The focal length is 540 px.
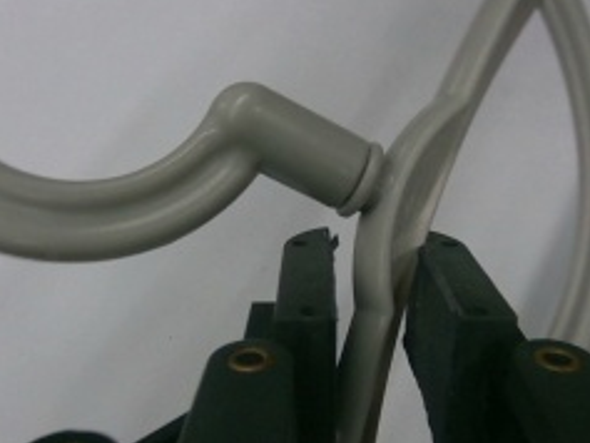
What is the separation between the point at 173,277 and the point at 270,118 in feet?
0.47

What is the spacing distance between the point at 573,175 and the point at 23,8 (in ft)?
1.00

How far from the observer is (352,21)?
0.26 m

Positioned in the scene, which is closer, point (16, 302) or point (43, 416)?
point (43, 416)

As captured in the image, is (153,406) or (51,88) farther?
(51,88)

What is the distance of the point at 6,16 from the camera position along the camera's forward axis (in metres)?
0.32

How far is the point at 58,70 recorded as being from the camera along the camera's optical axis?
0.28 m

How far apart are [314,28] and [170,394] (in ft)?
0.58

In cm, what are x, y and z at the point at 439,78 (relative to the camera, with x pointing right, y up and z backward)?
(6.2, 6.1, -23.0)

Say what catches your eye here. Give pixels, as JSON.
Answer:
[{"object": "hook", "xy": [48, 205]}]

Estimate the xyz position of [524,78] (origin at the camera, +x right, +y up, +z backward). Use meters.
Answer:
(0.096, 0.060, -0.221)

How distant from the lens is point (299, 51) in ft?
0.84

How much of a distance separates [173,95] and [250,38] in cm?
4.7

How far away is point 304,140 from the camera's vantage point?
0.08 meters

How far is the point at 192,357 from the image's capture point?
19.3 centimetres

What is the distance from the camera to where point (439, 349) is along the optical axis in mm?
79

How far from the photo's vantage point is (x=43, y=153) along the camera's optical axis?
0.26m

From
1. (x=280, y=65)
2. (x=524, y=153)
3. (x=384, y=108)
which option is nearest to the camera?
(x=524, y=153)
